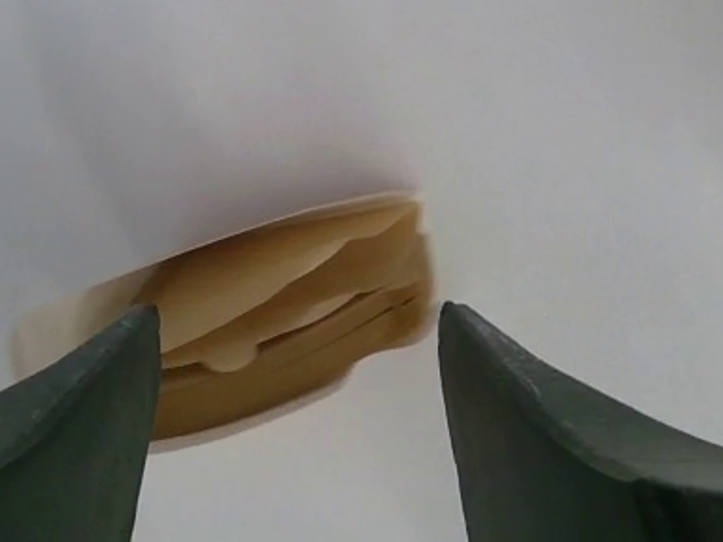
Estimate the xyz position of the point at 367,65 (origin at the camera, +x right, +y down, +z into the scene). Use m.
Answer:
(0.002, -0.093, 0.329)

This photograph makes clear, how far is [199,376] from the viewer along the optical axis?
25.1 centimetres

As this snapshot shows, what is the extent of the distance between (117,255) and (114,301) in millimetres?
95

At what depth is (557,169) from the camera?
324 millimetres

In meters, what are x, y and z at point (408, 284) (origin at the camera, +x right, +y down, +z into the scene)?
(0.018, 0.005, 0.293)

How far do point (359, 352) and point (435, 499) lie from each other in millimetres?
117

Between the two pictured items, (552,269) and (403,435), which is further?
(403,435)

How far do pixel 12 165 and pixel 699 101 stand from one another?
0.32m

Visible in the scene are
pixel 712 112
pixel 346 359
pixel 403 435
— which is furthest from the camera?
pixel 403 435

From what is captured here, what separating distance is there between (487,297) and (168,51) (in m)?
0.19

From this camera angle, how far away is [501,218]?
0.33m

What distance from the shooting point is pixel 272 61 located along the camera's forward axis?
33.5 centimetres

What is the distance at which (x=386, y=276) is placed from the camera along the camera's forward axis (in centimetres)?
29.4

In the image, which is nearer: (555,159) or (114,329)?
(114,329)

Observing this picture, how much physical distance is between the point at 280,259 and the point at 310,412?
0.363 ft

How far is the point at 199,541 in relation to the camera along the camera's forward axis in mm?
382

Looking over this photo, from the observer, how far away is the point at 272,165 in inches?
13.49

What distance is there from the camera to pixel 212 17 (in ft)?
1.10

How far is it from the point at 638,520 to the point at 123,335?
0.09 m

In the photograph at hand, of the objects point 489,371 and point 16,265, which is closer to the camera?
point 489,371

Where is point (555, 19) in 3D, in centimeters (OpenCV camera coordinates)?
(8.2, -10.7, 31.4)

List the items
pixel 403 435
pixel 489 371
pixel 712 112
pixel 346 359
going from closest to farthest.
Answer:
pixel 489 371 < pixel 346 359 < pixel 712 112 < pixel 403 435

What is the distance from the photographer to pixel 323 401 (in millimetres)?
359
